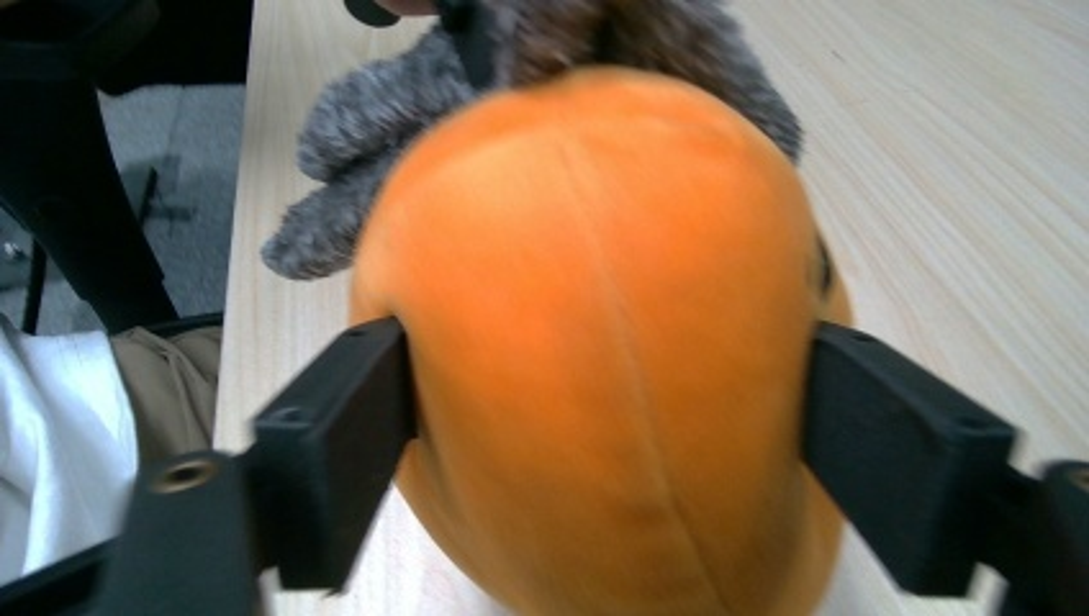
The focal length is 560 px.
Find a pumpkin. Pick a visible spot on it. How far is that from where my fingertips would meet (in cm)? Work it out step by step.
Where the fingertips would meet: at (588, 351), depth ≈ 11.2 cm
Pumpkin: at (586, 257), depth ≈ 7.4 cm
Forward = object depth - fingertip depth = 7.4 - 11.2 = -3.8 cm
Right of the fingertips ≈ -0.3 cm
Down from the fingertips ≈ -1.5 cm
Distance = sqrt(forward^2 + right^2 + down^2) = sqrt((-3.8)^2 + (-0.3)^2 + (-1.5)^2) = 4.1 cm
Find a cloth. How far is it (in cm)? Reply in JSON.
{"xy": [70, 460], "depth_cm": 24.4}
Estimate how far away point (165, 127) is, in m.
1.406
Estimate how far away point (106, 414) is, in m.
0.266
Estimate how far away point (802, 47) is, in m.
0.339
